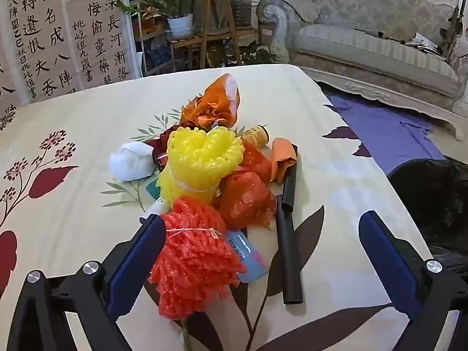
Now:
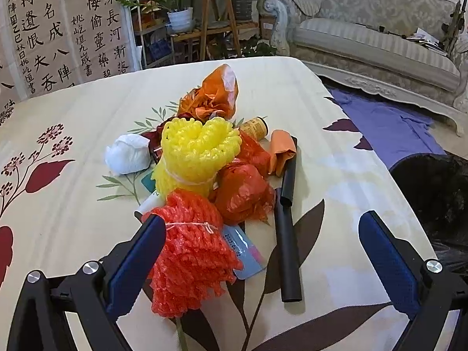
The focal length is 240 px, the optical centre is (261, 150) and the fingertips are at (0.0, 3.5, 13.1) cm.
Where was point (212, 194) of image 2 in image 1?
[216, 200]
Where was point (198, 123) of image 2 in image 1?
[202, 132]
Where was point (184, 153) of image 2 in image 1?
[189, 161]
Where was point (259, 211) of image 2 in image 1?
[261, 217]
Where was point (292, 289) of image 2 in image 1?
[293, 292]
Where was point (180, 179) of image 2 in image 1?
[185, 187]
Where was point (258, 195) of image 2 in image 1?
[261, 201]
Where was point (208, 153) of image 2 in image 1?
[213, 161]
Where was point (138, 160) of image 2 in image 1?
[142, 168]
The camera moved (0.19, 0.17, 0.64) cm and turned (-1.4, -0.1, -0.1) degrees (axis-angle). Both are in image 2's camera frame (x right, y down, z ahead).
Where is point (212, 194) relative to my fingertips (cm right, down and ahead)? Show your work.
In image 1: (216, 200)
Lens distortion: small
Corrected for the turn = (216, 200) rotated by (1.4, 0.1, 0.1) degrees = (217, 194)
Shift in x = 217 − 212 = 5 px, too small to triangulate
Estimated depth ≈ 17.9 cm
Right of the camera ≈ -3.8 cm
Down from the camera ≈ 3.4 cm
From the fingertips = (right, down, depth) − fingertips = (-3.8, 3.4, 17.9) − (0.0, 3.5, 13.1) = (-3.8, -0.1, 4.8) cm
If I closed now, would that point be between the fingertips? no
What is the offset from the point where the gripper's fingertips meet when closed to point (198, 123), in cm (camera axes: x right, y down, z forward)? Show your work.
In image 1: (202, 132)
Lens distortion: small
Corrected for the turn = (202, 132) rotated by (1.4, 0.1, 0.1) degrees = (202, 126)
Shift in x = 202 − 198 = 4 px, too small to triangulate
Estimated depth ≈ 16.0 cm
Right of the camera = (x − centre x) × depth ÷ focal length = (198 − 261) × 16.0 ÷ 240 = -4.2 cm
Down from the camera = (y − centre y) × depth ÷ focal length = (123 − 150) × 16.0 ÷ 240 = -1.8 cm
From the fingertips = (right, down, depth) − fingertips = (-4.2, -1.8, 16.0) − (0.0, 3.5, 13.1) = (-4.2, -5.3, 2.9) cm
If I closed now, would that point be between the fingertips? no
